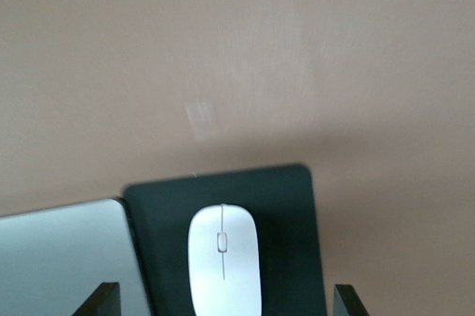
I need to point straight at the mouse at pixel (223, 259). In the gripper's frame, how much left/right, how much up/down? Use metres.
In the gripper's own frame, pointing the fingers straight at the mouse at pixel (223, 259) calls for a shift of 0.012 metres to the left and 0.035 metres down.
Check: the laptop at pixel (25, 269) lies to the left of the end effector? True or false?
True
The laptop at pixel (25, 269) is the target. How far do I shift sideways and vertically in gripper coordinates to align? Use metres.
Go 0.185 metres to the left and 0.048 metres down.
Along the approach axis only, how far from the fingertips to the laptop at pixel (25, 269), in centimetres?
The laptop at pixel (25, 269): 14.2 centimetres.
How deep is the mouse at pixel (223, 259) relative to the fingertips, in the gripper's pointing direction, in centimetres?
Close to 13.1 centimetres.
